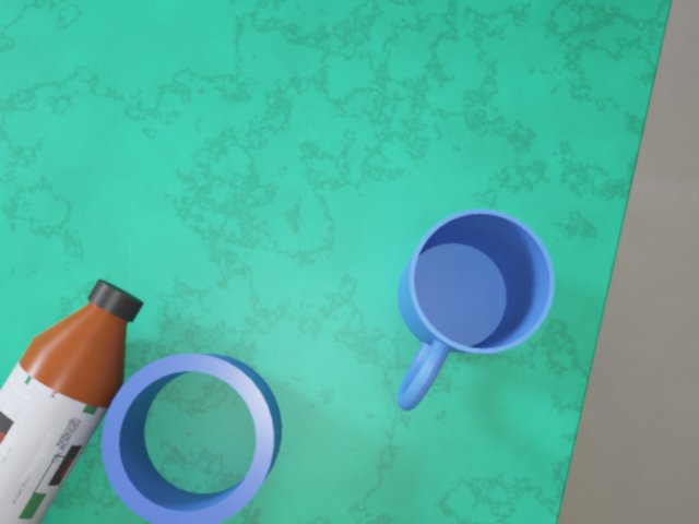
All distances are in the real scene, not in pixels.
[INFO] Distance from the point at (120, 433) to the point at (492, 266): 24.4 cm
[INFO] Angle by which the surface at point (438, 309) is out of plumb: 90 deg
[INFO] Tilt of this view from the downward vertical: 7 deg
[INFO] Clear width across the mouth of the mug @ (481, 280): 6.8 cm
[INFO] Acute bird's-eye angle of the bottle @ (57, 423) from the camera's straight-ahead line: 29 deg
